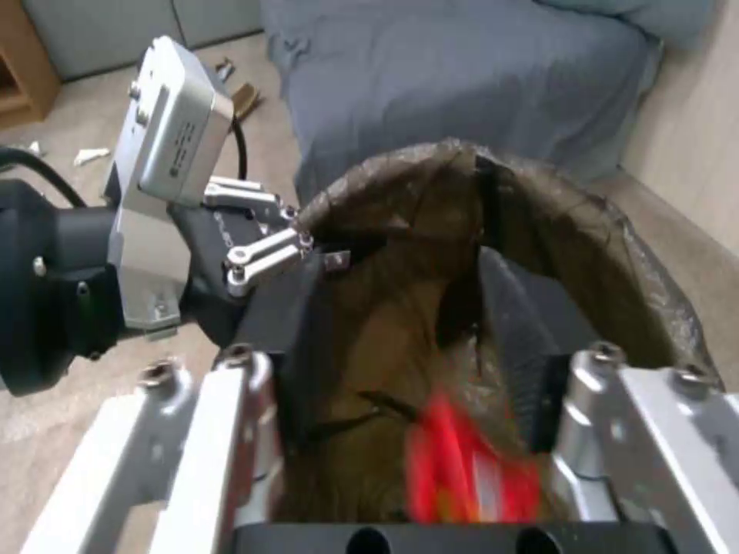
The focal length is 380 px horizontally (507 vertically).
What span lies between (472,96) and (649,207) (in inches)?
20.57

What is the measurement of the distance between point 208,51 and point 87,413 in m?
1.539

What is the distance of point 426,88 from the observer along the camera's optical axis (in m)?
0.679

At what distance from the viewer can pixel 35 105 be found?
59.31 inches

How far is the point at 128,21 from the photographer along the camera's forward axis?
1.704 metres

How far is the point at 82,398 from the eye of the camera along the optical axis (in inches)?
27.29

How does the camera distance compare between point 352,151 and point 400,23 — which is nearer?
point 352,151

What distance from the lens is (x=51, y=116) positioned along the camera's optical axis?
1550mm

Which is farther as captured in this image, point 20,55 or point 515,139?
point 20,55

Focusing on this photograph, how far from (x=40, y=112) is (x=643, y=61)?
6.738 feet

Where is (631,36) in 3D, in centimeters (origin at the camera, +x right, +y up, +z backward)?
(51.3, 35.3, -73.5)

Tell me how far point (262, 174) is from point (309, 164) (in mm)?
557

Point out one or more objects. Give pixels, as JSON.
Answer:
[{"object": "red-and-white scrap", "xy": [455, 468]}]

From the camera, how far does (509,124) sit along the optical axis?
0.721 meters

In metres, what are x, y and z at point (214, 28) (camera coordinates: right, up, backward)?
(-0.764, 0.904, -1.831)

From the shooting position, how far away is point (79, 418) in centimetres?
67.0

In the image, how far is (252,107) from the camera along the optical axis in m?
1.410

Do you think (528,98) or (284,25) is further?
(284,25)
